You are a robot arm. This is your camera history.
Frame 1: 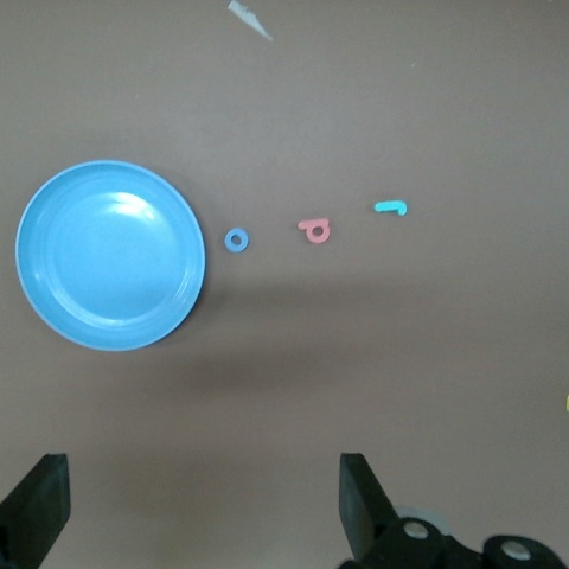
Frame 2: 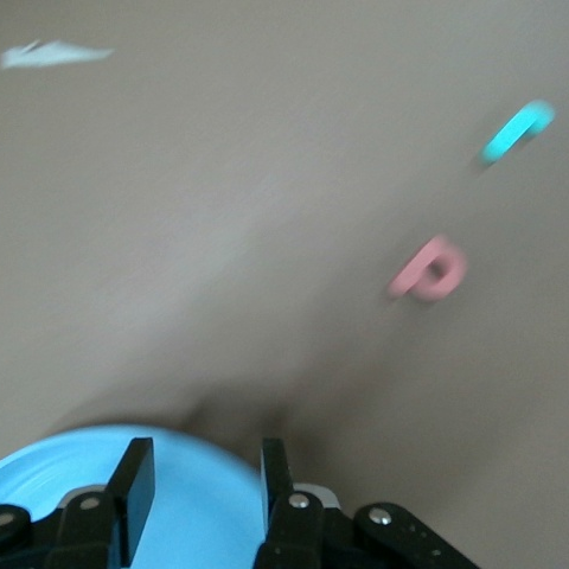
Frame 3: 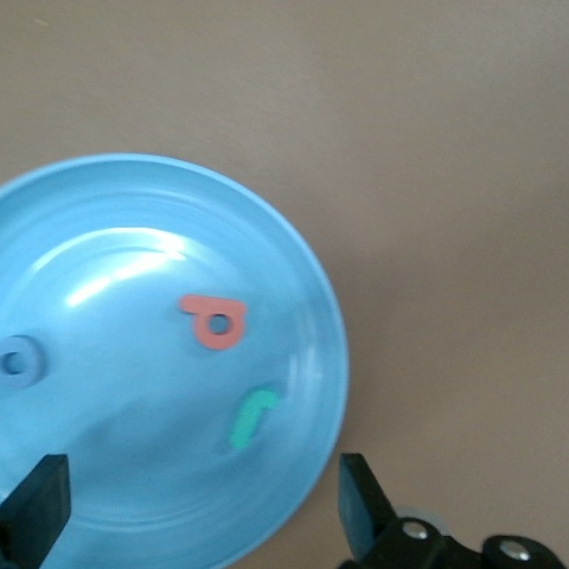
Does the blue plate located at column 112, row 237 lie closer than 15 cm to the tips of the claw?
yes
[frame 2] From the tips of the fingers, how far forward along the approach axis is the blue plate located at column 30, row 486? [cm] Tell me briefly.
About 5.3 cm along the axis.
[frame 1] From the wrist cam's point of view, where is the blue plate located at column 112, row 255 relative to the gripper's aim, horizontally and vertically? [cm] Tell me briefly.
I'd say 12.2 cm to the left and 7.0 cm up.
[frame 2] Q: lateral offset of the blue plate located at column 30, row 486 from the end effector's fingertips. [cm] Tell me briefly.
Close to 8.9 cm to the left.
